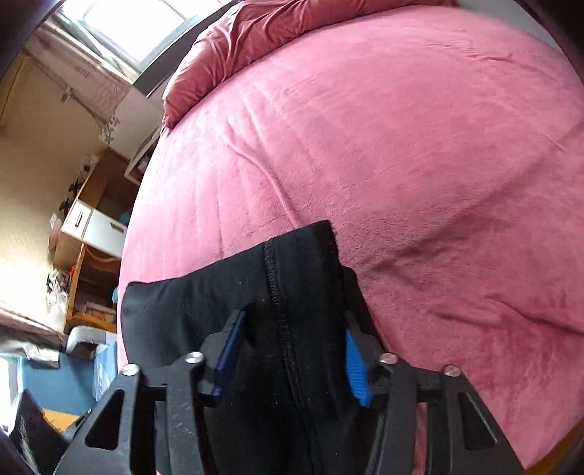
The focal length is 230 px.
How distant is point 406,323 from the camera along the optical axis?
0.146 m

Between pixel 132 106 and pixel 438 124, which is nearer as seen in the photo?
pixel 438 124

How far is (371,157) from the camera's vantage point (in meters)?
0.226

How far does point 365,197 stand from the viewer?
0.210m

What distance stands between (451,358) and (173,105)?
50.95 inches

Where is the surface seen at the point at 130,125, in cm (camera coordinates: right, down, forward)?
(-139.9, -114.0, 138.3)

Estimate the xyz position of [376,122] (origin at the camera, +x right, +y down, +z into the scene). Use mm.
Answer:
(111, -169, 238)

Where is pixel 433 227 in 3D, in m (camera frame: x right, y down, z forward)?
(0.117, -0.023, 0.158)

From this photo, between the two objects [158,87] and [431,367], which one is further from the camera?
[158,87]

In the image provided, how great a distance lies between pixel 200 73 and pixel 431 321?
1.223 meters

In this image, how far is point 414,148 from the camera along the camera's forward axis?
197 mm

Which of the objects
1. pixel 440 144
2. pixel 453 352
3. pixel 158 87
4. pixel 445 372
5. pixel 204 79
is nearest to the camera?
pixel 445 372

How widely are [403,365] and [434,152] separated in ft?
0.685

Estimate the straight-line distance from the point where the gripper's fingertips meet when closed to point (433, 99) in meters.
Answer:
0.308

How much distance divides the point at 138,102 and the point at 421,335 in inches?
86.56

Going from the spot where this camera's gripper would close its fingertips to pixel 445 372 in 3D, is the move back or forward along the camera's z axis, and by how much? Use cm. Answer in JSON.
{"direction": "back", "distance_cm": 6.3}

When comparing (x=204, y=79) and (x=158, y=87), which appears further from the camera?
(x=158, y=87)

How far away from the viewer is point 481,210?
0.134 metres

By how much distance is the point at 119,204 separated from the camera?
1914mm

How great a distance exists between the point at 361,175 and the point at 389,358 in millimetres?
196

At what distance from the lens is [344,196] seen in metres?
0.224

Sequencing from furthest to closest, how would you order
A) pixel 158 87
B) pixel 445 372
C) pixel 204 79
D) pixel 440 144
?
pixel 158 87
pixel 204 79
pixel 440 144
pixel 445 372

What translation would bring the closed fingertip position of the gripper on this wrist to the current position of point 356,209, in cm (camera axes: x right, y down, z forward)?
(6.4, -8.0, 8.1)

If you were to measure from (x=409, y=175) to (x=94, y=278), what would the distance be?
6.617ft

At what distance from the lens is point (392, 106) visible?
23.1cm

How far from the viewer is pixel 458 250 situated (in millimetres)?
141

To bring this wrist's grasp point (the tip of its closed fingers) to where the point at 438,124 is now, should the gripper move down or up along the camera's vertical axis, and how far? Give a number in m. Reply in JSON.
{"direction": "up", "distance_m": 0.185}
